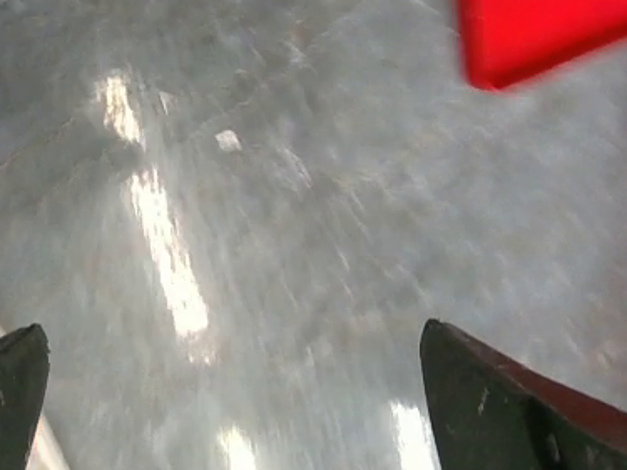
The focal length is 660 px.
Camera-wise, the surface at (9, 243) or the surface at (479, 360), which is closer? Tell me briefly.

It's the surface at (479, 360).

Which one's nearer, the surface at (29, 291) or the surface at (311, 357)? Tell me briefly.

The surface at (29, 291) is closer to the camera.

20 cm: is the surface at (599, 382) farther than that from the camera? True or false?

true

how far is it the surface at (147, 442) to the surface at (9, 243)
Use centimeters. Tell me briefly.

roughly 10.0 cm

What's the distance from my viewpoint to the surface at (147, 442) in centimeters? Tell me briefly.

Somewhere near 25.4 cm.

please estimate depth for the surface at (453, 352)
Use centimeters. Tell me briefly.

It's roughly 13.1 cm from the lens.

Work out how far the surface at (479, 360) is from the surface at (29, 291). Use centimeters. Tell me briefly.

Around 15.6 cm, point to point.

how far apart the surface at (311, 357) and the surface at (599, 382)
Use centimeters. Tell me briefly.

approx 21.1 cm

